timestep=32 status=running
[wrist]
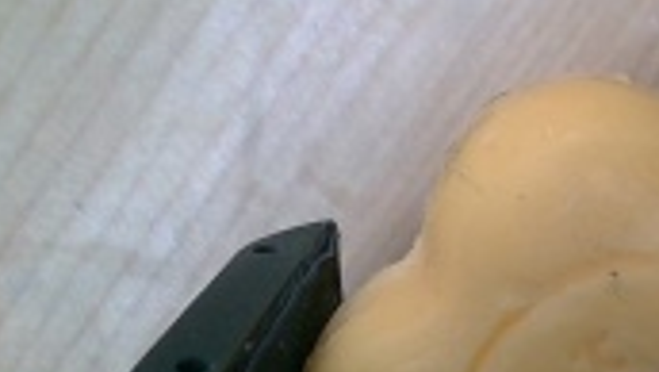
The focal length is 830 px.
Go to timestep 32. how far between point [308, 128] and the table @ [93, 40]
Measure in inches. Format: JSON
{"result_in": 1.3}
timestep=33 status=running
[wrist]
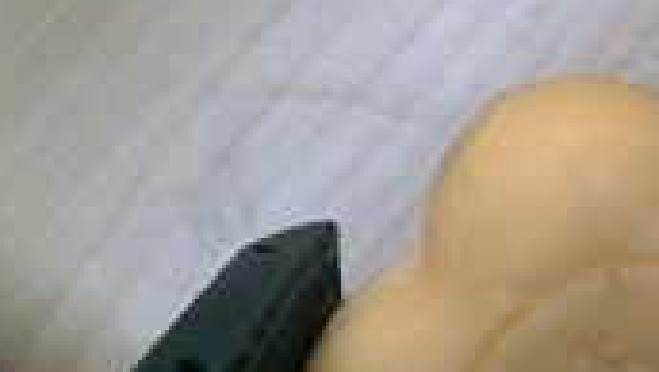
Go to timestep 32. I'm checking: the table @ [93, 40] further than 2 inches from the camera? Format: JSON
{"result": true}
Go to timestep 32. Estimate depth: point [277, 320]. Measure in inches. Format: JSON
{"result_in": 3.1}
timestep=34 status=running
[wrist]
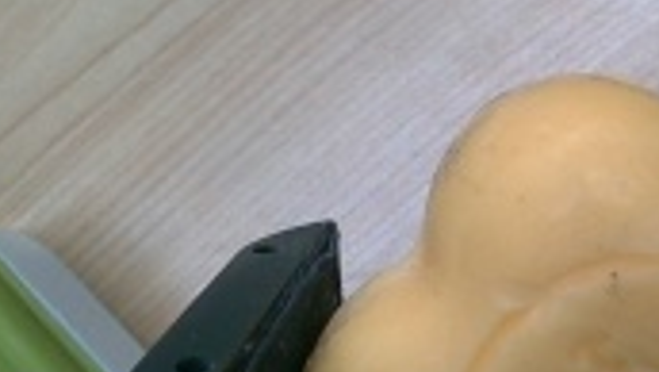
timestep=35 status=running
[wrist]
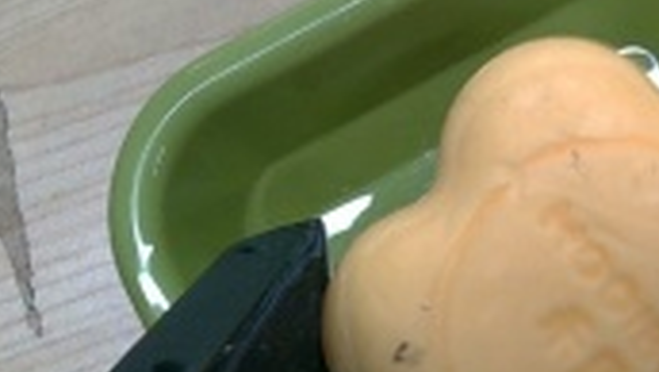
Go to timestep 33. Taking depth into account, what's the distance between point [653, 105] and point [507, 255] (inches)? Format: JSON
{"result_in": 0.7}
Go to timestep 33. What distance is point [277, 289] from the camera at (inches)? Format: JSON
{"result_in": 3.3}
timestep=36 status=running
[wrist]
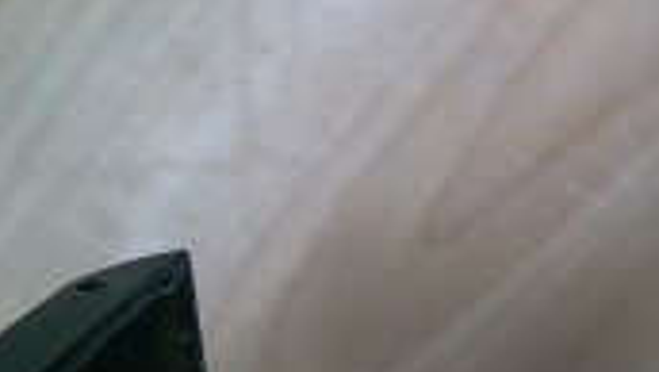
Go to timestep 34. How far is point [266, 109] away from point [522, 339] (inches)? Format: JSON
{"result_in": 5.0}
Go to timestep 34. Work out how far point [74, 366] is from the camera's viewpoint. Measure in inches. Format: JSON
{"result_in": 5.9}
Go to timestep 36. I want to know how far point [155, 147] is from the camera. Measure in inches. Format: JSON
{"result_in": 5.0}
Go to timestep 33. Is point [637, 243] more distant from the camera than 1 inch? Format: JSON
{"result": true}
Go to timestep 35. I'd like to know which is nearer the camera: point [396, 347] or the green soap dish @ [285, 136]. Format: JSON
{"result": "point [396, 347]"}
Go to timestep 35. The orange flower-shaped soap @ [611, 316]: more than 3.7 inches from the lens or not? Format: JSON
{"result": false}
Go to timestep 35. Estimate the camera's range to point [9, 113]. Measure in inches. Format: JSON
{"result_in": 6.2}
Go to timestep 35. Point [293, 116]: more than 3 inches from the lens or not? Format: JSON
{"result": true}
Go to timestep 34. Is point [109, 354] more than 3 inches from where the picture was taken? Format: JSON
{"result": true}
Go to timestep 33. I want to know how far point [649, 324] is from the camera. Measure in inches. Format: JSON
{"result_in": 2.4}
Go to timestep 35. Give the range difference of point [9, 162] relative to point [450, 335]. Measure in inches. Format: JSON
{"result_in": 3.2}
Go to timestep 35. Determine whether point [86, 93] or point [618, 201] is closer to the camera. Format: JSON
{"result": "point [618, 201]"}
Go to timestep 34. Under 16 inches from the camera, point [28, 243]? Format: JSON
{"result": true}
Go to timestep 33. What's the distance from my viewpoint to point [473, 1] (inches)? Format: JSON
{"result_in": 5.4}
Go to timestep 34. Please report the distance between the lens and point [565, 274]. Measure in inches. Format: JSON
{"result_in": 2.5}
